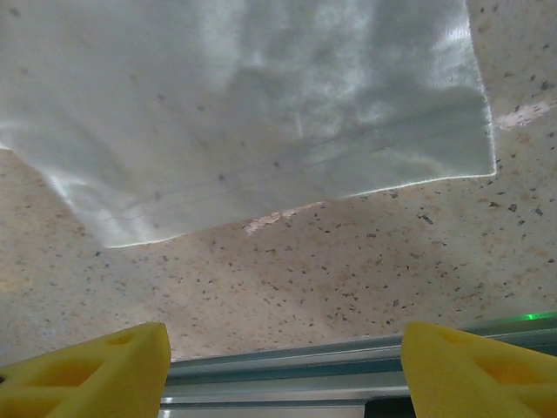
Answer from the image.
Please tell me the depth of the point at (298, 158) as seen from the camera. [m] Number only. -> 0.12
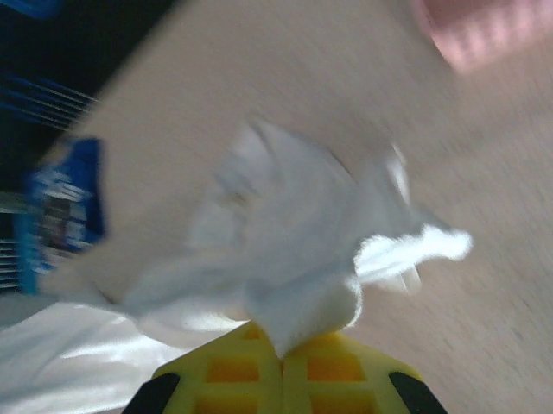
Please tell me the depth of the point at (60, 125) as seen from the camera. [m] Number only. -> 0.68
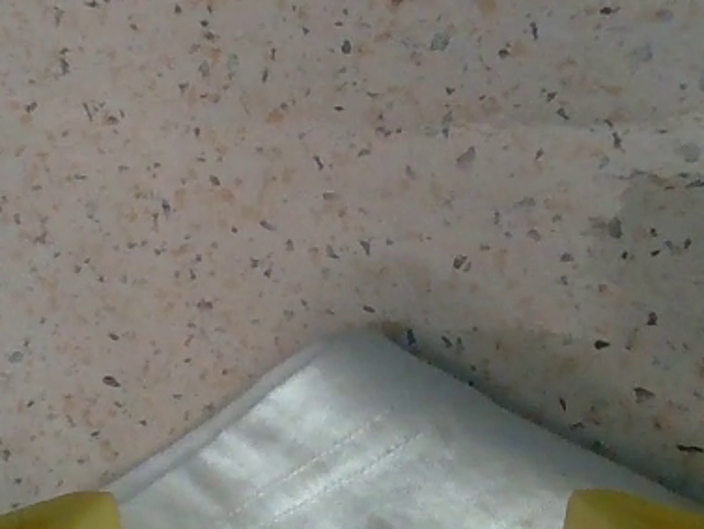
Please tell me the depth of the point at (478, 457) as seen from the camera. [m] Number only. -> 0.13
